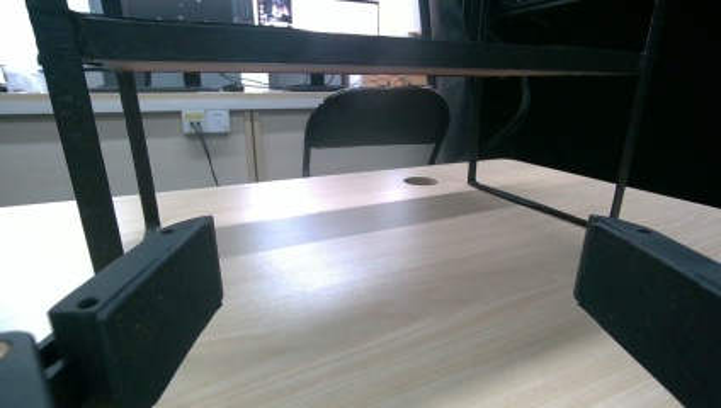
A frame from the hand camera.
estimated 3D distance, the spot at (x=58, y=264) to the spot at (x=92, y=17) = 26cm
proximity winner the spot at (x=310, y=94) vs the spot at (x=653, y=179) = The spot at (x=653, y=179)
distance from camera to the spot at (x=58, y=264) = 30cm
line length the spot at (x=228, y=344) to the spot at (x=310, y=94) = 152cm
